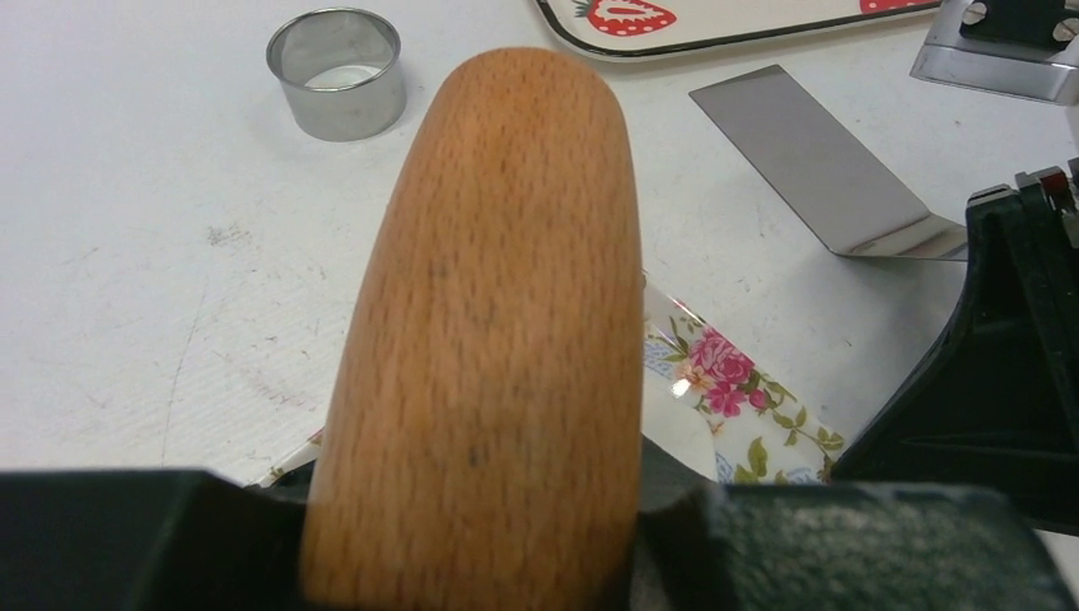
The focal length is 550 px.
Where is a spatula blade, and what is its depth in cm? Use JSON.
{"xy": [816, 164], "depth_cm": 31.5}
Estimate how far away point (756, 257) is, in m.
0.282
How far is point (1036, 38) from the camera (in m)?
0.143
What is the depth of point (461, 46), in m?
0.351
